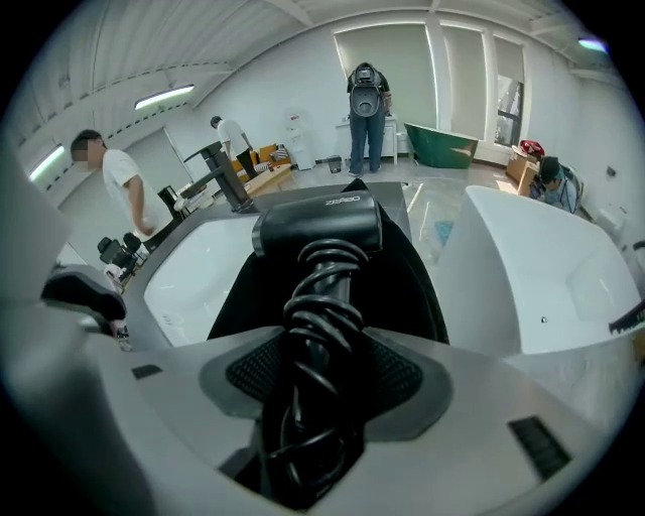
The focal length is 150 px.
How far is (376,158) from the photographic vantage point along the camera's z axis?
2.024 metres

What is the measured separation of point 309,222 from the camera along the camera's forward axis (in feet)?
0.410

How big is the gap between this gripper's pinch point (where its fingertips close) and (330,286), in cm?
3.3

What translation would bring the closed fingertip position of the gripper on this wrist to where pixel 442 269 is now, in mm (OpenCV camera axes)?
(779, 44, 714)

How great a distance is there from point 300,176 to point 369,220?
3.224m

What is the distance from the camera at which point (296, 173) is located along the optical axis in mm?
3105

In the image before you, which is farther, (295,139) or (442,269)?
(295,139)

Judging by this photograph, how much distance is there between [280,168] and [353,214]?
2.275m

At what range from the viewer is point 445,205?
136.0 centimetres

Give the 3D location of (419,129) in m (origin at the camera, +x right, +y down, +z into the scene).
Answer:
(1.483, -1.904, 1.680)

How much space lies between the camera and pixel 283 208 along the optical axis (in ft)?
0.444

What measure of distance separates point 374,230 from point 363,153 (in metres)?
2.496

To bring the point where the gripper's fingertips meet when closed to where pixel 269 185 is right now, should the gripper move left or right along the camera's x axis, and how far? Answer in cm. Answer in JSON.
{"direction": "left", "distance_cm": 65.6}

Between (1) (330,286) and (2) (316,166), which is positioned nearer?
(1) (330,286)

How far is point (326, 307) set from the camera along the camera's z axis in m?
0.098

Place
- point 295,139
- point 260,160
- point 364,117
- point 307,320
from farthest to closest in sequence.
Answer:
point 260,160, point 295,139, point 364,117, point 307,320

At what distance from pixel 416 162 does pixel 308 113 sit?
228.2 cm

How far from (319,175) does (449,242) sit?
2507 millimetres

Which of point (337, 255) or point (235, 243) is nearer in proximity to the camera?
point (337, 255)

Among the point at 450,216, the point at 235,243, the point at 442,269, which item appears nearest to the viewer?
the point at 235,243

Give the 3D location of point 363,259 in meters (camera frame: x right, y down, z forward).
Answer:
(0.033, 0.004, 0.118)

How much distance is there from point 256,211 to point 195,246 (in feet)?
0.712

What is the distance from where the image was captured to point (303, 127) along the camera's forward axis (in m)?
2.630

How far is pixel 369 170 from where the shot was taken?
2.293 m

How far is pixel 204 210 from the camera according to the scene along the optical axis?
528mm

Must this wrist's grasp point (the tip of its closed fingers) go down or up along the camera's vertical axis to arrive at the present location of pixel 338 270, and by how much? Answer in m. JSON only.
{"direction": "up", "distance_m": 0.041}

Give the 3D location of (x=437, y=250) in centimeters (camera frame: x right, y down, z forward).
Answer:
(91.3, -3.2, 103.1)
